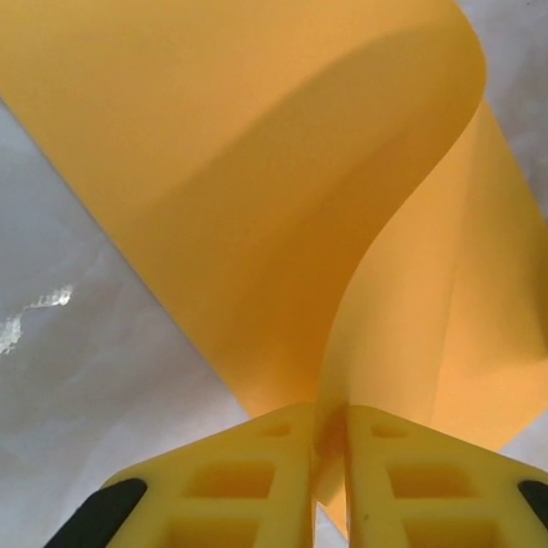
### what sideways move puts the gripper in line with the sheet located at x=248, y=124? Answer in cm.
left: 1.9 centimetres

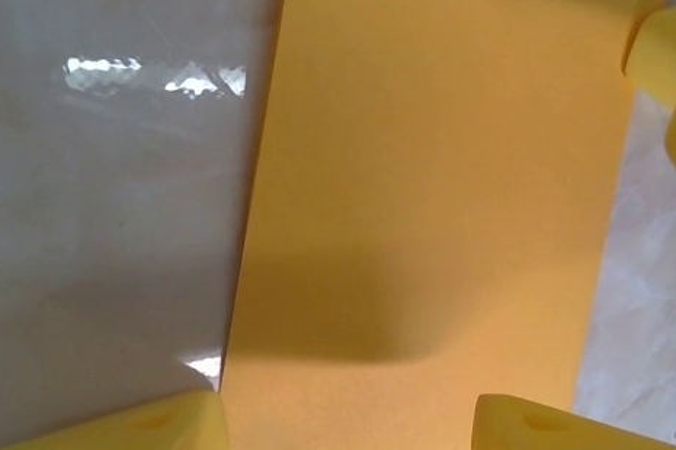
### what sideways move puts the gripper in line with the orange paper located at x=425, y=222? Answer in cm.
right: 1.4 centimetres

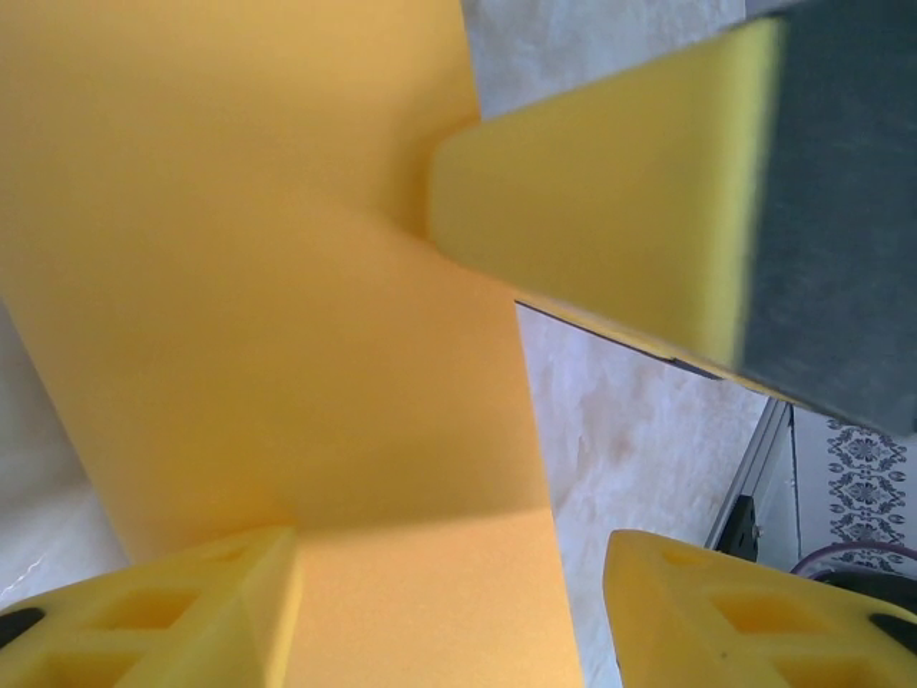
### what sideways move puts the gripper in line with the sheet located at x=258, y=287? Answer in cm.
left: 3.3 centimetres

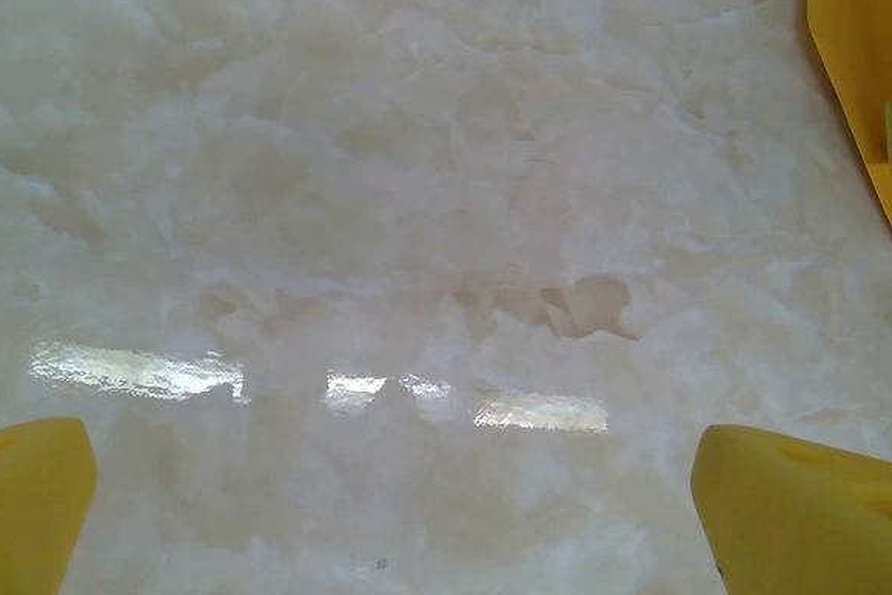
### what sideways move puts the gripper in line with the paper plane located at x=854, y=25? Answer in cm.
right: 23.2 centimetres

